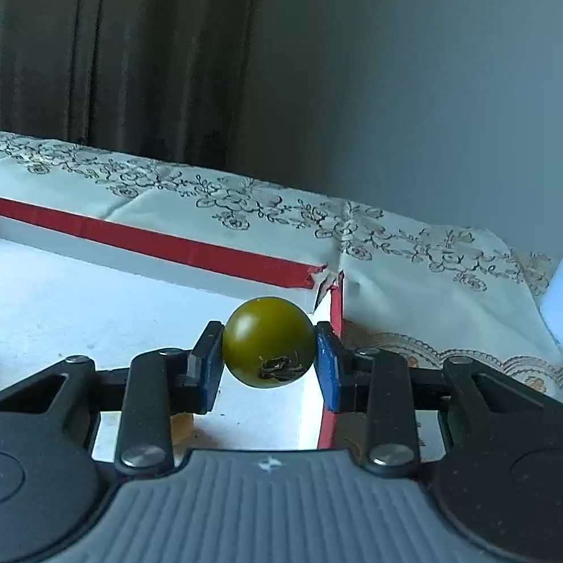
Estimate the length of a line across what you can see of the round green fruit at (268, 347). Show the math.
True size ≈ 2.8 cm
Endpoints: (268, 296), (268, 389)
Size in pixels = 389 - 296 = 93 px
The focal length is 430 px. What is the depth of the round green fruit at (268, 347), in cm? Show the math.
Distance = focal length · true size / size in pixels = 430 · 2.8 / 93 = 12.9 cm
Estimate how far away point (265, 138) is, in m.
1.20
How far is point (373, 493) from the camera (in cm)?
4.9
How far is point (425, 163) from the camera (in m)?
0.99
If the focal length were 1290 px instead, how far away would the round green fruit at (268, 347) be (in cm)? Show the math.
Distance = focal length · true size / size in pixels = 1290 · 2.8 / 93 = 38.8 cm
